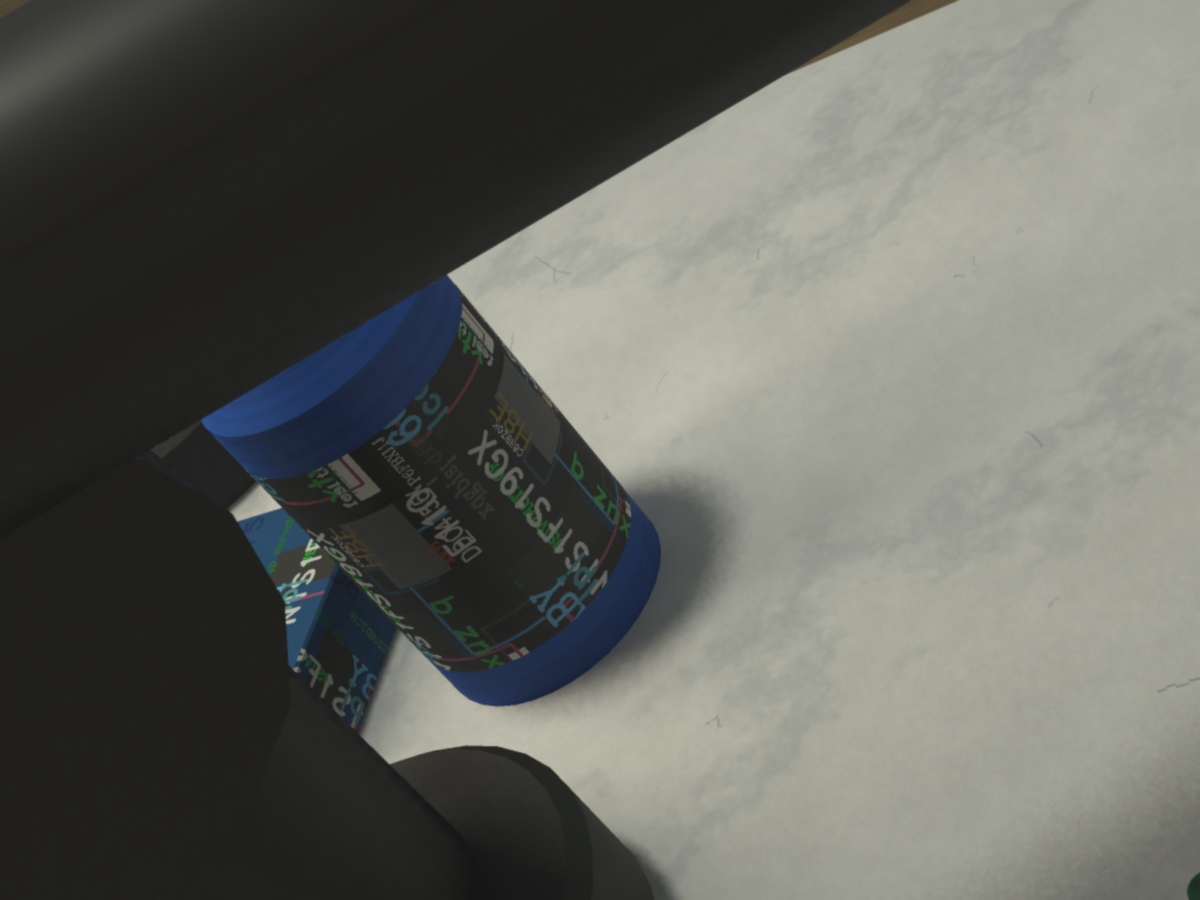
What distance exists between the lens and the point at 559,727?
552 mm

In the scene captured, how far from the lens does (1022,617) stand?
1.595 ft

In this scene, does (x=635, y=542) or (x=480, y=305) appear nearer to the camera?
(x=635, y=542)

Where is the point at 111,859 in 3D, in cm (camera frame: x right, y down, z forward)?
(-8.6, 7.2, 38.8)

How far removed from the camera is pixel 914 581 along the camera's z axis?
0.514 meters

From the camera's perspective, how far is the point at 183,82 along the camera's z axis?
12.28 inches

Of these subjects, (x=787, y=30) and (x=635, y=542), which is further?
(x=635, y=542)

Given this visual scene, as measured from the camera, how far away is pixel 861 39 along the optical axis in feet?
7.568

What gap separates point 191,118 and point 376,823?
180 mm

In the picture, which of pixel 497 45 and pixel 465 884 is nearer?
pixel 497 45

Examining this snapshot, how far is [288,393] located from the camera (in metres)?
0.506

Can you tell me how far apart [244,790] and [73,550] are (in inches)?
2.29

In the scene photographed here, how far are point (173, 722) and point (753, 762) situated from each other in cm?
16.2

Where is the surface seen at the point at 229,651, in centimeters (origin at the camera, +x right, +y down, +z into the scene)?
(-6.6, 3.6, 38.9)

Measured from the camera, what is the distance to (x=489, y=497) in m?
0.531

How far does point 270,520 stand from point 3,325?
334mm

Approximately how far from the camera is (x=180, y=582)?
38.1 centimetres
